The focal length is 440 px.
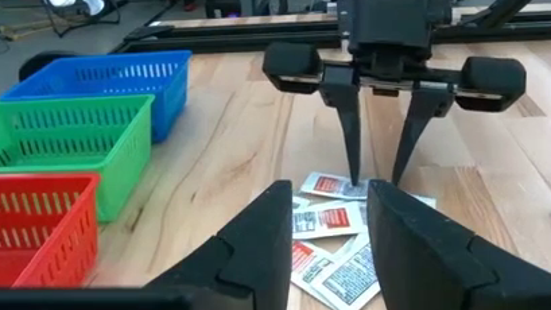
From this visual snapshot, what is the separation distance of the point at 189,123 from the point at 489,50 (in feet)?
1.276

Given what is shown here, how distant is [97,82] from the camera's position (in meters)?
0.486

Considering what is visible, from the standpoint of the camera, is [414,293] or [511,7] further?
[511,7]

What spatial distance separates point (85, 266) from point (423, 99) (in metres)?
0.246

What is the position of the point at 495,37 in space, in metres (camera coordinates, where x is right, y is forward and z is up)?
(0.295, 0.563, 0.158)

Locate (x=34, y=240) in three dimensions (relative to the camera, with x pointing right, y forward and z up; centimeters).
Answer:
(-16.0, 29.9, -5.7)

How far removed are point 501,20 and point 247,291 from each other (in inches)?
24.30

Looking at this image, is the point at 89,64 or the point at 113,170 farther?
the point at 89,64

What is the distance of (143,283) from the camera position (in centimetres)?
27.2

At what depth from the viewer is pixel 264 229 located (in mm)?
78

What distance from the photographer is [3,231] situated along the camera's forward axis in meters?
0.299

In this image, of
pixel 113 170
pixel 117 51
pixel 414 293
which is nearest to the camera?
pixel 414 293

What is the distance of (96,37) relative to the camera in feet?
11.706

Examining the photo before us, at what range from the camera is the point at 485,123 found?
1.286 ft

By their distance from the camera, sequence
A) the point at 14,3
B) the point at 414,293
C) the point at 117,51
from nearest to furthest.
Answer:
the point at 414,293 < the point at 117,51 < the point at 14,3

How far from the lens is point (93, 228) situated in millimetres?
276

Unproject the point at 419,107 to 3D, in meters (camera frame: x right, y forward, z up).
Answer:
(0.103, 0.306, 0.034)

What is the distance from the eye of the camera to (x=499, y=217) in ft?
0.950

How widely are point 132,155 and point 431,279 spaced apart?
0.297 meters

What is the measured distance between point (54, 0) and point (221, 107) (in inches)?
148.58

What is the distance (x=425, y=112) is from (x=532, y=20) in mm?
398

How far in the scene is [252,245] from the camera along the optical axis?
0.072 metres
